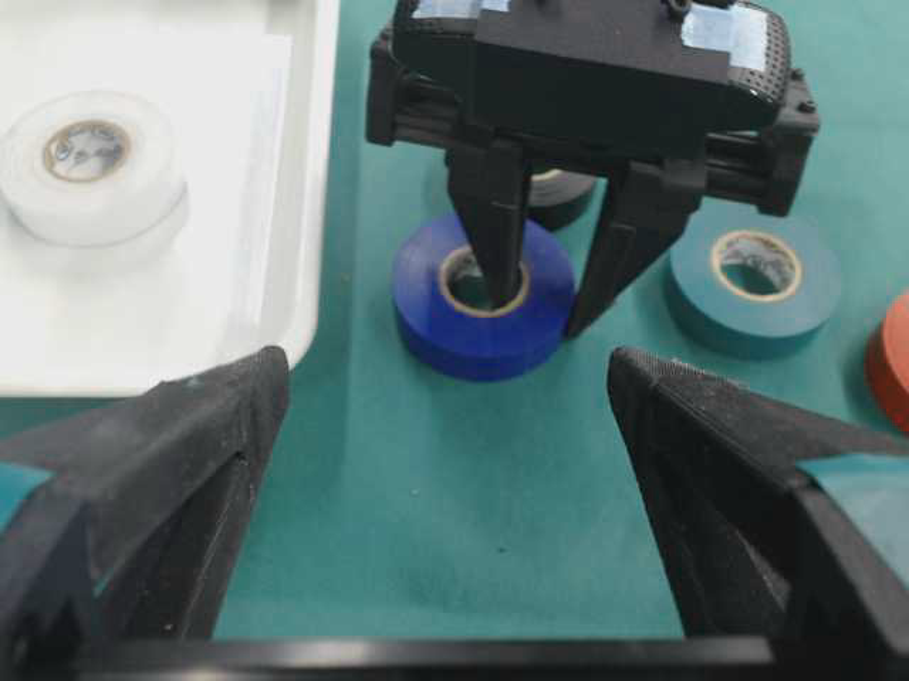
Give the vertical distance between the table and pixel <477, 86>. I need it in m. 0.142
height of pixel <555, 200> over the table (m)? 0.017
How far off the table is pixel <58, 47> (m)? 0.000
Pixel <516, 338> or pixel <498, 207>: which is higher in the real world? pixel <498, 207>
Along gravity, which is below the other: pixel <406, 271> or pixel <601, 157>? pixel <406, 271>
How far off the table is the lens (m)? 0.305
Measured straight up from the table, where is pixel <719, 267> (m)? 0.016
